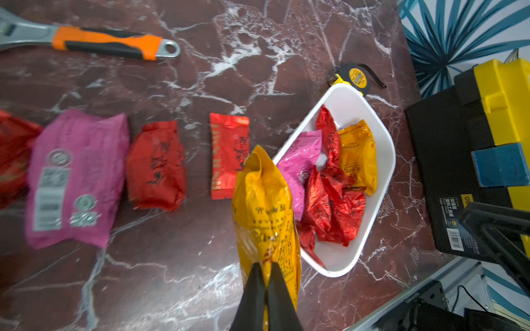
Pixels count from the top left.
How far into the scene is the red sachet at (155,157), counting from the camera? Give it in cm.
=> Approximately 19 cm.
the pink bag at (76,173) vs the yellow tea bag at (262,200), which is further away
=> The pink bag lies farther out.
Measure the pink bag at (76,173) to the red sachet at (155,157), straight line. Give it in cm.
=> Roughly 6 cm.
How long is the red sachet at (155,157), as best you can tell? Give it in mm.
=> Best guess, 84 mm.
